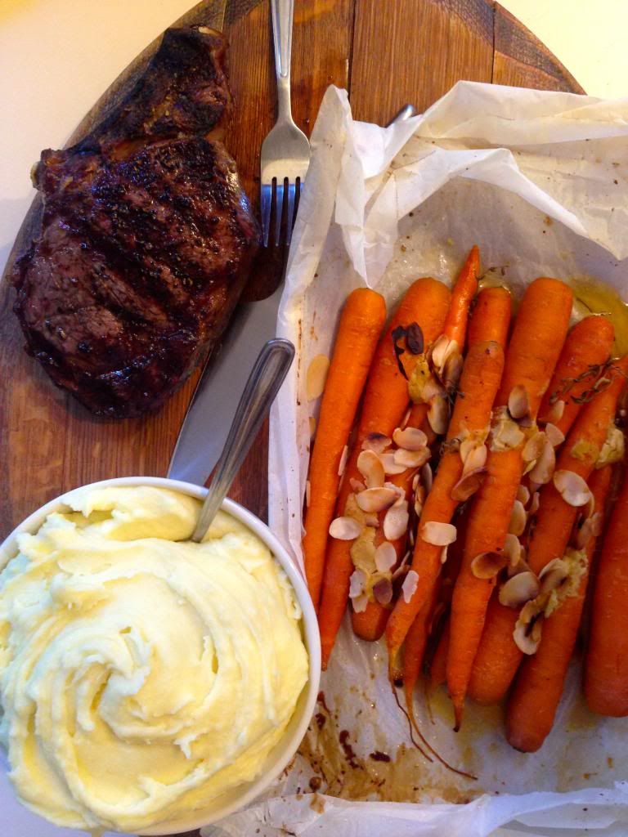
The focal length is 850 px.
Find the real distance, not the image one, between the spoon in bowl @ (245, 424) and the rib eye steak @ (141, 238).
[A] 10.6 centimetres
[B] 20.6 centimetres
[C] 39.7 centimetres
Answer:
A
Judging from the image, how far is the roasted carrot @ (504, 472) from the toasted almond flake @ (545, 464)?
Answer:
2.3 centimetres.
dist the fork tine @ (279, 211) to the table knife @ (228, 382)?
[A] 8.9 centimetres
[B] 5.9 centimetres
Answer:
A
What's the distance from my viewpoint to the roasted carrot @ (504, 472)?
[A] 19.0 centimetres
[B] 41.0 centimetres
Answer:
B
